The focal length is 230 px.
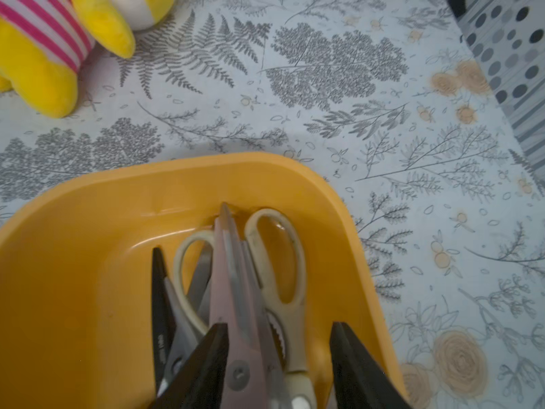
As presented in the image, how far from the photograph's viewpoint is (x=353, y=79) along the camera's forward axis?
0.226 m

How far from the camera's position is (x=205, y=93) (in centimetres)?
20.6

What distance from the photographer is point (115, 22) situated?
15.9cm

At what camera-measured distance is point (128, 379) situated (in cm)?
13.4

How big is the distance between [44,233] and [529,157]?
448 millimetres

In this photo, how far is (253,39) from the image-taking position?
231 millimetres

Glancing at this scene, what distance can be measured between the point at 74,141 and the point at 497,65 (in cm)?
47.5

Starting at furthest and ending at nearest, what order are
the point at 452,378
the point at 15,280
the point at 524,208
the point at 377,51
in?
the point at 377,51 > the point at 524,208 > the point at 452,378 > the point at 15,280

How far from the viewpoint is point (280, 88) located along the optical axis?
0.706 ft

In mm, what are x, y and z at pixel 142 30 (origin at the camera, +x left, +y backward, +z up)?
(124, -223, 155)

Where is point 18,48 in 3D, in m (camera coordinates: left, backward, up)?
(0.155, -0.144, 0.088)

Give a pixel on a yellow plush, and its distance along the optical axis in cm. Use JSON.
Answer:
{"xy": [26, 53], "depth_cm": 14.6}

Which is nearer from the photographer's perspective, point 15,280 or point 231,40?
point 15,280

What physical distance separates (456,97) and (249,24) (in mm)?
224

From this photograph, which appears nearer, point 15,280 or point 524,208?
point 15,280

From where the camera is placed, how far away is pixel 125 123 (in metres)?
0.191

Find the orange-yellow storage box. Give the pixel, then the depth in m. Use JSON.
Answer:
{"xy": [97, 230], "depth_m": 0.126}

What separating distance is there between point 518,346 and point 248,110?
0.268 metres

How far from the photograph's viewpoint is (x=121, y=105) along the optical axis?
0.196 meters
